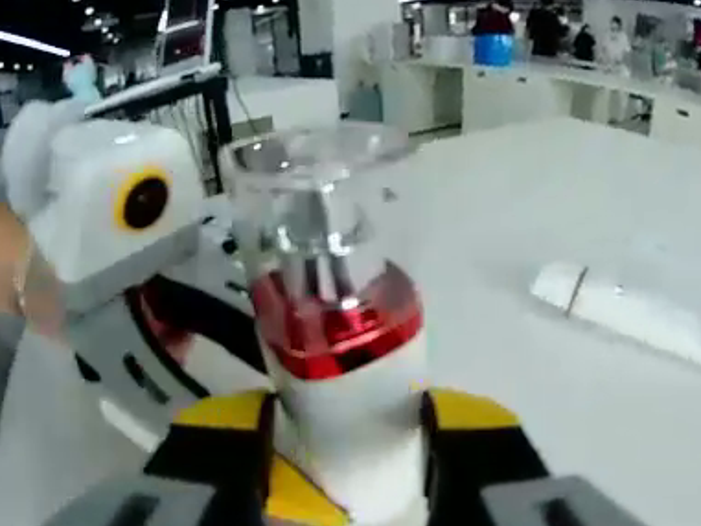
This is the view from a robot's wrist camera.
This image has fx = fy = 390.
Judging by depth only, is point column 422, row 85 nearer to the viewer than point column 170, row 83? Yes or no?
Answer:
No.
I'm trying to tell which is farther from the camera, point column 424, row 91 or point column 516, row 149.
Answer:
Point column 424, row 91.
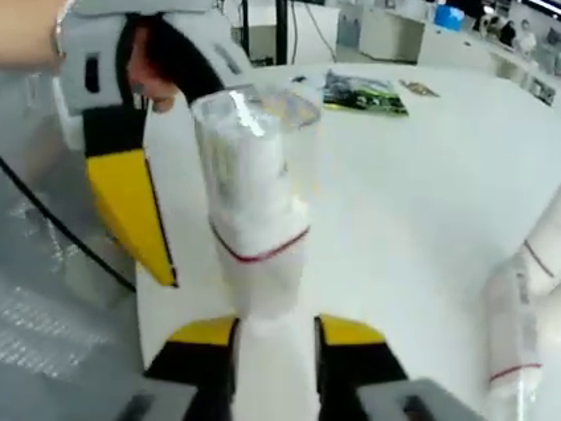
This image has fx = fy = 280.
Judging by depth only, is point column 442, row 70 nearer to the viewer than point column 200, row 248? Yes or no?
Answer:
No.
I'm trying to tell which is farther from the camera, point column 371, row 90 or point column 90, row 12.
Answer:
Point column 371, row 90.
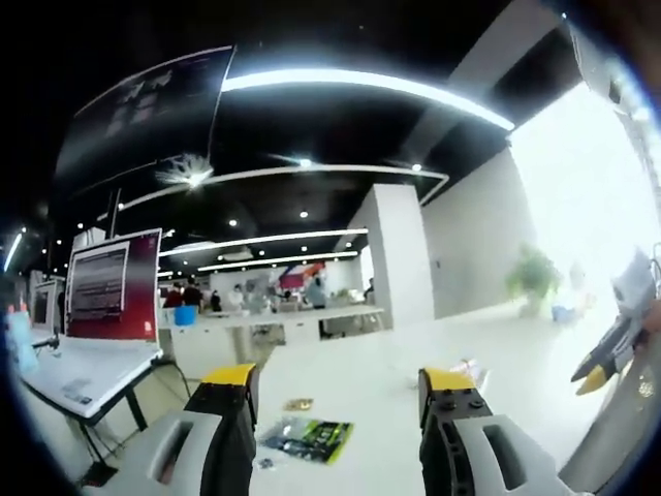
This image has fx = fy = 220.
Judging by depth only, is point column 444, row 273 nearer to the viewer than point column 523, row 218? Yes or no?
Answer:
No.
I'm trying to tell which is farther from the camera, point column 233, row 222 or point column 397, row 268.
Answer:
Point column 233, row 222.
